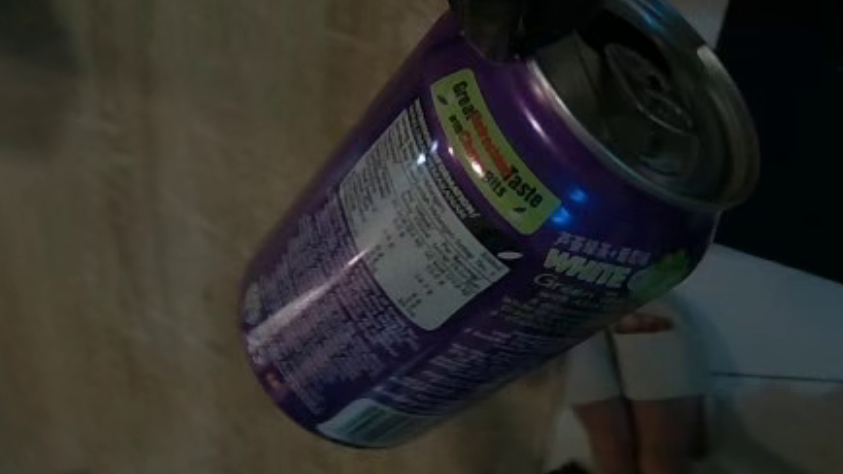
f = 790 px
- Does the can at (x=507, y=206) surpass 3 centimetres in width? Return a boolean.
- True
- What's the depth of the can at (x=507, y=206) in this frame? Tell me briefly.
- It's 11.8 centimetres away.
